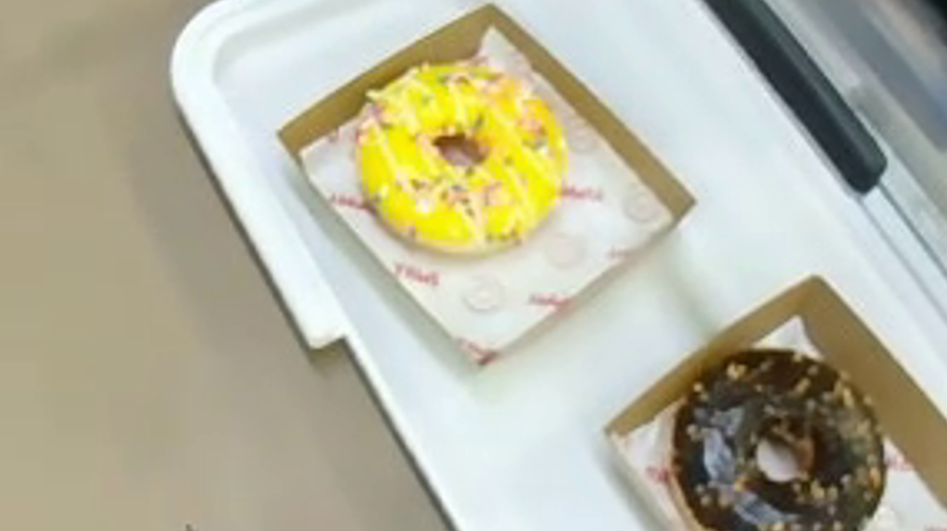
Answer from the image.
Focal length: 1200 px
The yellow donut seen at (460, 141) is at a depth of 55 cm.
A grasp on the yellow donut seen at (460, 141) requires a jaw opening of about 9 cm.
